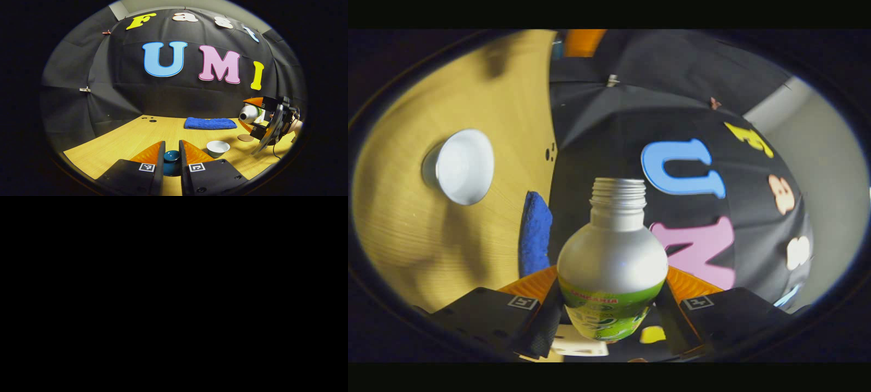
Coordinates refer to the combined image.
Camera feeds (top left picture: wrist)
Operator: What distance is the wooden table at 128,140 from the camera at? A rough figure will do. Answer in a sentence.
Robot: Looking through the camera, the wooden table at 128,140 is about 29cm away.
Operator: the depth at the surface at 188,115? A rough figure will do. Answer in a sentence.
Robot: In camera coordinates, the surface at 188,115 has a depth of 71cm.
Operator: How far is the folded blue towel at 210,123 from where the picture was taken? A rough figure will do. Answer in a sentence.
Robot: The range from the camera to the folded blue towel at 210,123 is 53cm.
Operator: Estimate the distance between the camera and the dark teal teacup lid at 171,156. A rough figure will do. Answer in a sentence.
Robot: As far as I can tell, the dark teal teacup lid at 171,156 is 10cm from the camera.
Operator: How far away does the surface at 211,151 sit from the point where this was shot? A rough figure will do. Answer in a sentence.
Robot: The surface at 211,151 has a depth from the camera of 21cm.
